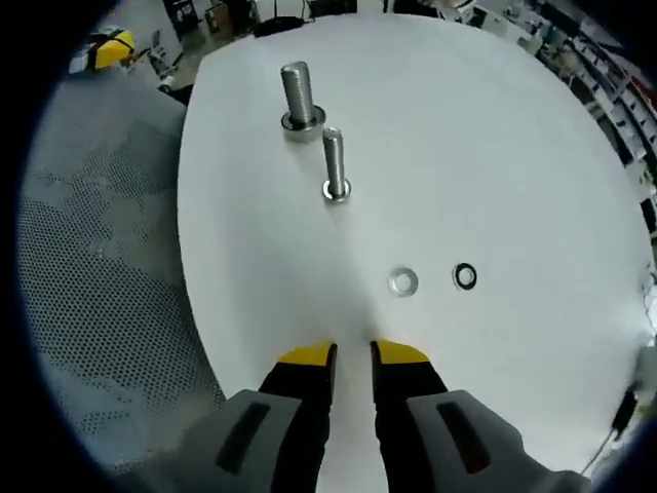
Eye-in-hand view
Of the spot at pixel (281,225) and the spot at pixel (369,374), the camera is farther from the spot at pixel (281,225).
In the comparison between the spot at pixel (484,290) and the spot at pixel (451,194), the closer to the camera is the spot at pixel (484,290).
The straight-line distance between the spot at pixel (336,238) and the spot at pixel (451,194) is 4 inches.
The image puts the spot at pixel (345,227) at a depth of 6 inches.
The distance from the camera to the spot at pixel (336,238) is 6 inches.
